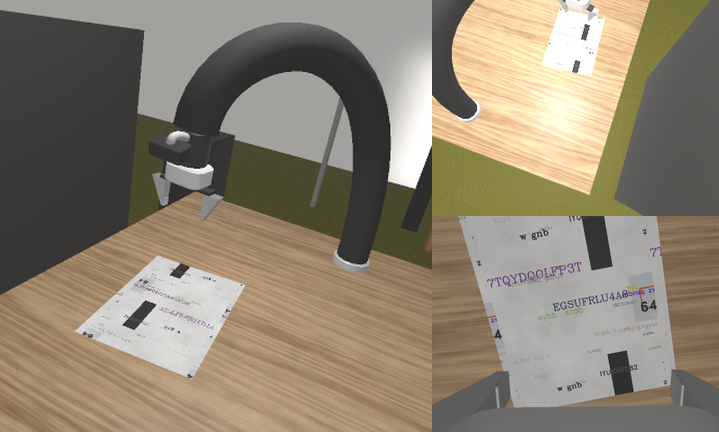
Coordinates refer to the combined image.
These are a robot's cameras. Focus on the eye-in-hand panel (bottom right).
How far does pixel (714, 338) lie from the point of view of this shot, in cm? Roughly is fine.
about 30cm

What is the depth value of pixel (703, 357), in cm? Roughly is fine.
about 31cm

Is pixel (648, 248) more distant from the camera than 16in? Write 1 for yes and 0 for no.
0

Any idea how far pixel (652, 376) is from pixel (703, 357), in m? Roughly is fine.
about 0.07m

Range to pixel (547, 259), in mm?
about 285mm

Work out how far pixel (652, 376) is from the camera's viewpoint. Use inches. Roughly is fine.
about 13in

